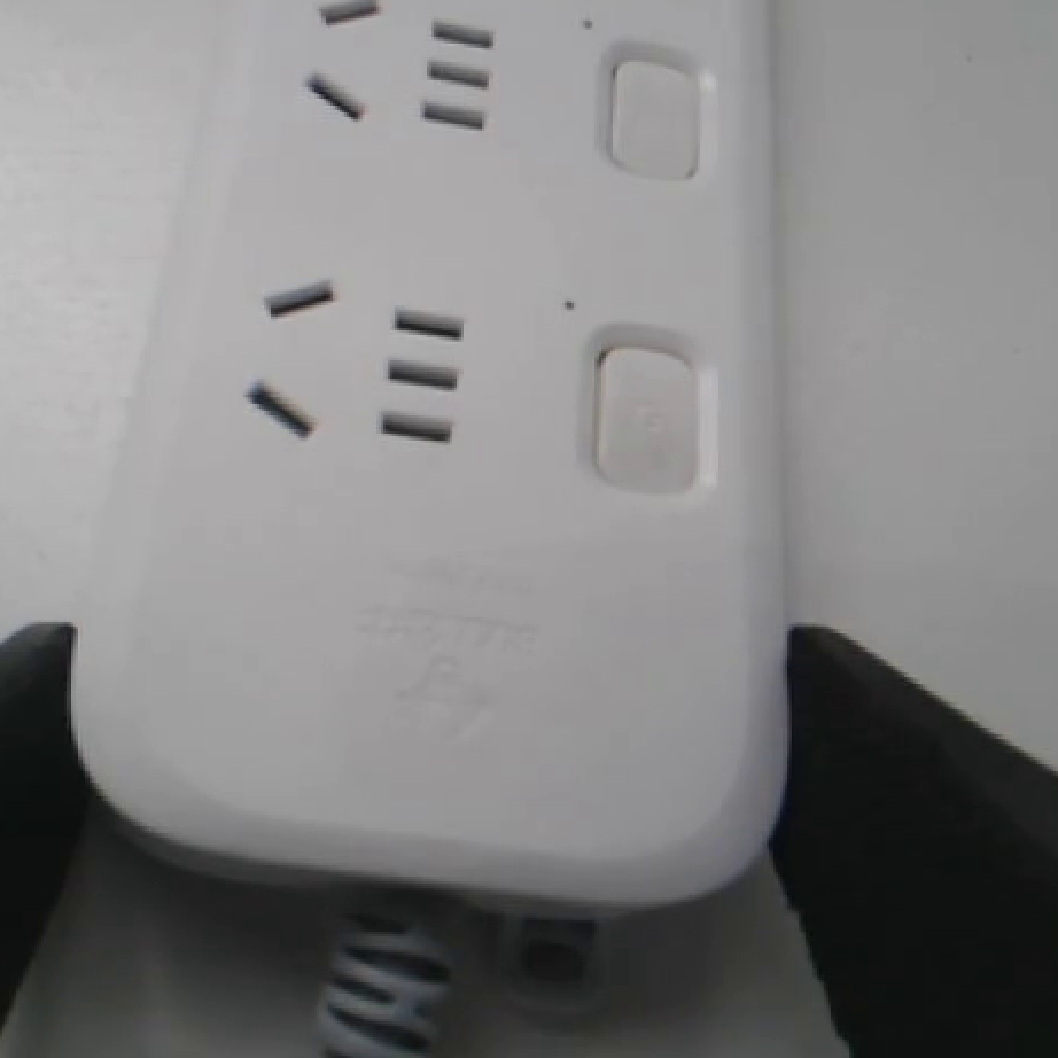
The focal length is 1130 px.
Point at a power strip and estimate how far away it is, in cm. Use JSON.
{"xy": [434, 620], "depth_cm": 9.6}
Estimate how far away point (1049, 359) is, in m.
0.161
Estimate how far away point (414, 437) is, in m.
0.104
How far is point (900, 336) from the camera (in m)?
0.158
